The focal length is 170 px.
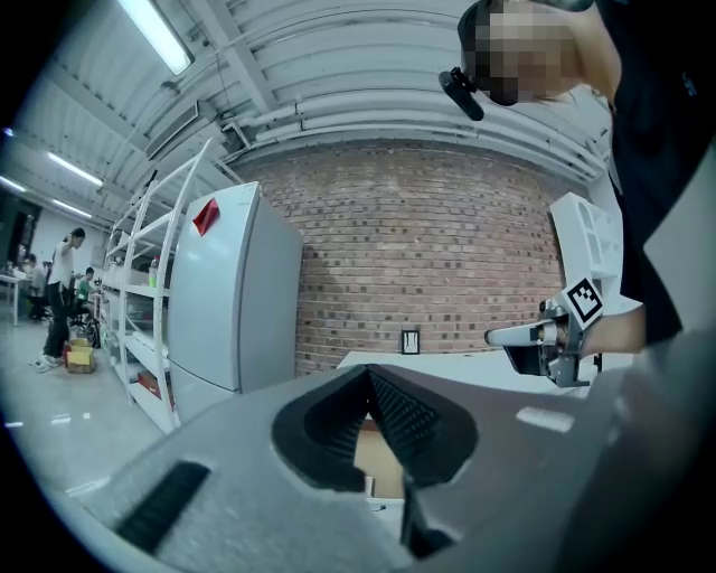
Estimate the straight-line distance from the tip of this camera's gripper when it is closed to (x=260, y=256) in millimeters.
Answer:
764

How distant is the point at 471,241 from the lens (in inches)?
42.23

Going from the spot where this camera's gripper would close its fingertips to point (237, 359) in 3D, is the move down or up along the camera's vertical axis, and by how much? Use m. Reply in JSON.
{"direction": "down", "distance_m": 0.241}

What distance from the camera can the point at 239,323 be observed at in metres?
0.569

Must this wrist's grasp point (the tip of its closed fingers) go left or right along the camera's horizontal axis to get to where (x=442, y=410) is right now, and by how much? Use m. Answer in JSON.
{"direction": "right", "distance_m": 0.023}

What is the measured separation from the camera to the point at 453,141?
1.215 m

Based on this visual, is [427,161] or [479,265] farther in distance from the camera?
[427,161]

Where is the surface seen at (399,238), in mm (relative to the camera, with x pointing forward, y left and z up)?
(1128, -254, 318)

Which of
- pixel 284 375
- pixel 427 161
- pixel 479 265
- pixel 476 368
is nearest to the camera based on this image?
pixel 476 368

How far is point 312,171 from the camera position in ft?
4.245

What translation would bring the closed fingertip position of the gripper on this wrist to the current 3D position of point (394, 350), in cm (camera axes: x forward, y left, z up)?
(92.3, -19.3, -37.0)

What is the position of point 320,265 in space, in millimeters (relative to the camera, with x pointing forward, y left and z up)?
(1163, 299, 135)

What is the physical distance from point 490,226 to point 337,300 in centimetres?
126.6

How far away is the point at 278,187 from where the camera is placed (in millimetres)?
1313

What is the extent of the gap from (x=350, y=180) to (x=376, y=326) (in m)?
1.136

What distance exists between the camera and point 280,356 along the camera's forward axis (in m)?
0.851

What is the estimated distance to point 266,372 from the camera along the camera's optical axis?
717mm

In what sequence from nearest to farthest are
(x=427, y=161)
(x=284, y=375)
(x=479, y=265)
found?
(x=284, y=375)
(x=479, y=265)
(x=427, y=161)

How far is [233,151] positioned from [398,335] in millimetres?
2428

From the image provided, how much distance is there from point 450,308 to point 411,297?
27.3cm

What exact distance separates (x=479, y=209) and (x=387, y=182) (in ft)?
2.452

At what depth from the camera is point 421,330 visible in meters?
1.033

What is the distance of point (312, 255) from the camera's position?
118.0 centimetres

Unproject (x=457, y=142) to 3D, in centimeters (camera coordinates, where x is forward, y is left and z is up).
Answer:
(121.0, -90.0, 136.7)

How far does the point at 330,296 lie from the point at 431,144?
1.604 m

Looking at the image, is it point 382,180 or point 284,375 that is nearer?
point 284,375

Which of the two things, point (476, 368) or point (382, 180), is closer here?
point (476, 368)
